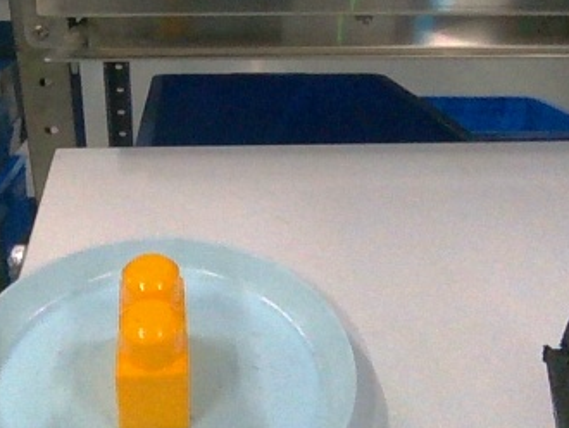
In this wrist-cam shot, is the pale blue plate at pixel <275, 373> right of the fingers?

yes

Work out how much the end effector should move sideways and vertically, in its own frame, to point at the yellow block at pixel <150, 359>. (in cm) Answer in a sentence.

The in-plane displacement from the gripper axis to the yellow block at pixel <150, 359> amounts to 2.8 centimetres to the left and 13.4 centimetres down.

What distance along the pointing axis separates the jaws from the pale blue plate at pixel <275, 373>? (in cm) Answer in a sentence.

The remaining forward travel before the fingers are even with the pale blue plate at pixel <275, 373> is 16.8 centimetres.

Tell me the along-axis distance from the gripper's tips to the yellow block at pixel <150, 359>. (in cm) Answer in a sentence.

For the fingertips to be even with the yellow block at pixel <150, 359>, the arm must advance 13.7 centimetres.

